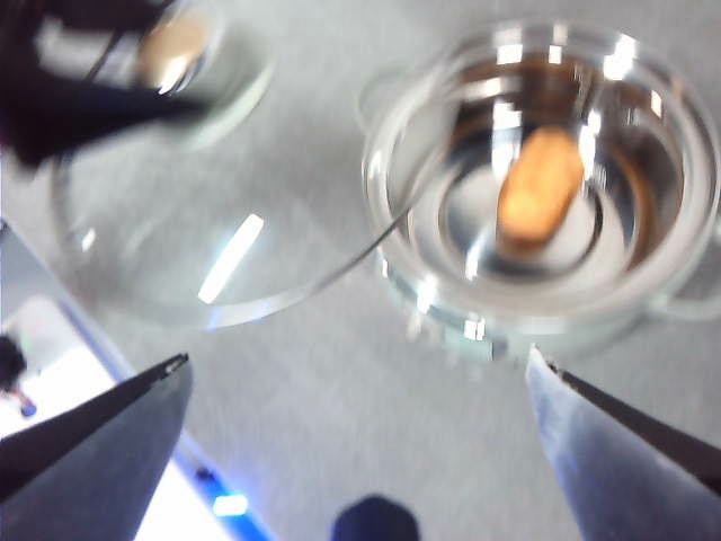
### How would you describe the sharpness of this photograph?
The photograph is noticeably blurry, with soft edges on most objects.

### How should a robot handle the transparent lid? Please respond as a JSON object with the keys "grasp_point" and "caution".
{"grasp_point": "the knob or handle at its centre", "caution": "move it slowly and avoid knocking its rim against other objects"}

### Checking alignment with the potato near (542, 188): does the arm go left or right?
The lateral correction needed for the potato near (542, 188) is to the right.

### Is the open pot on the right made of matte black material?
No, it is shiny silver metal.

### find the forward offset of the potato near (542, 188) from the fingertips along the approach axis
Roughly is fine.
In the gripper's forward direction, the gap from the tips to the potato near (542, 188) measures 26 cm.

